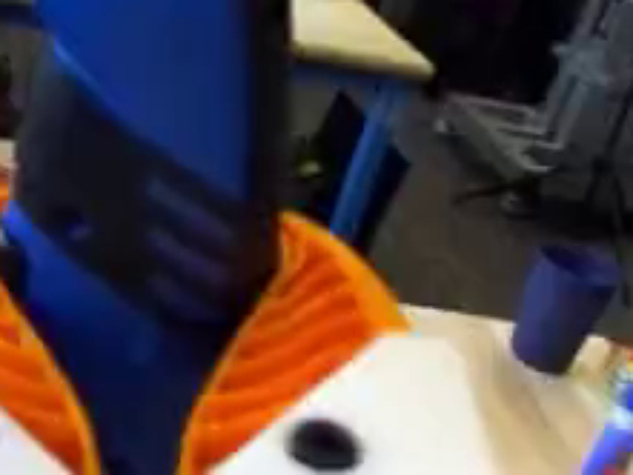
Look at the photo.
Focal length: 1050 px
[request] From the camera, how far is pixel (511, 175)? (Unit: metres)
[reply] 4.269 m
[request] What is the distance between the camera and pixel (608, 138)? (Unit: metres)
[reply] 4.423 m
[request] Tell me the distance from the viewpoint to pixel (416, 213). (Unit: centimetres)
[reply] 392.2 cm
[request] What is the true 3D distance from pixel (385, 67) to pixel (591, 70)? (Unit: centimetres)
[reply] 225.0 cm
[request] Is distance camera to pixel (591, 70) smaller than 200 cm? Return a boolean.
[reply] false
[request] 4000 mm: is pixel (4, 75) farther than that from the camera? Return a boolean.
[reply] false
